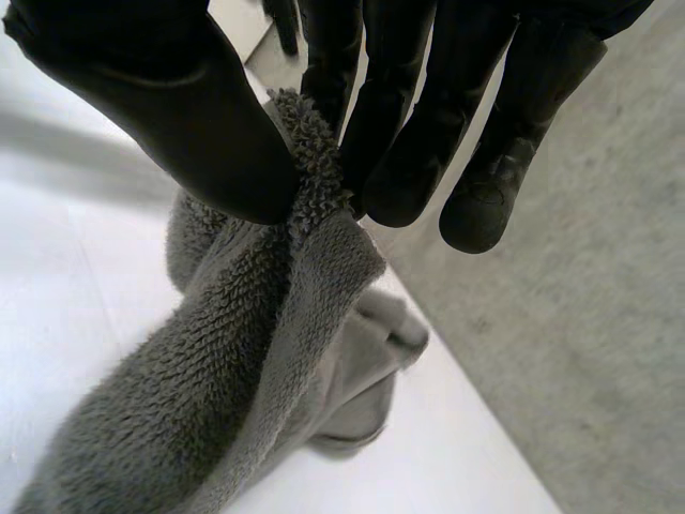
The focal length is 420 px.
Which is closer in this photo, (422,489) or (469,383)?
(422,489)

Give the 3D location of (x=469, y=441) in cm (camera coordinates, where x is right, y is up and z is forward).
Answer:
(17.9, -25.8, 57.4)

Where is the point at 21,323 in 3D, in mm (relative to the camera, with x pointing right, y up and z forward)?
(-202, -45, 266)

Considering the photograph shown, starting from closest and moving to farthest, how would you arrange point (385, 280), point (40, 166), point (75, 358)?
point (75, 358), point (40, 166), point (385, 280)

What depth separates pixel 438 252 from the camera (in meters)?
0.745

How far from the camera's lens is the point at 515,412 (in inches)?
26.46

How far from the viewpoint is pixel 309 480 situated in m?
0.344

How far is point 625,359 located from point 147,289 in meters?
0.628

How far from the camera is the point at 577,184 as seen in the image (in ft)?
2.060

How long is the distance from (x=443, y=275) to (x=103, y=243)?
544 mm

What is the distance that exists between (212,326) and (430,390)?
0.537 m

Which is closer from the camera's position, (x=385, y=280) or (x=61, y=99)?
(x=61, y=99)

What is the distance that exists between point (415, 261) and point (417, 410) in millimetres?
302

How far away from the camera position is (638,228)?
23.09 inches

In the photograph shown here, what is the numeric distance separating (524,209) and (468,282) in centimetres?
14.9

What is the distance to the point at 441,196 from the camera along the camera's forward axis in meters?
0.742

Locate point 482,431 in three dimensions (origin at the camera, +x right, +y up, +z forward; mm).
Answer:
(212, -263, 621)

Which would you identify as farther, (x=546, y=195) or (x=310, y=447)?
(x=546, y=195)

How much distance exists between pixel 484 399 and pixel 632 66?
54.7cm

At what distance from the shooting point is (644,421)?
58.1 cm

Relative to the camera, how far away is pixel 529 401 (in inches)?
26.04

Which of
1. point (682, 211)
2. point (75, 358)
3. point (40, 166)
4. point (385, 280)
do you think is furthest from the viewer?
point (385, 280)

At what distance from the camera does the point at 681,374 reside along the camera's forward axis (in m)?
0.559
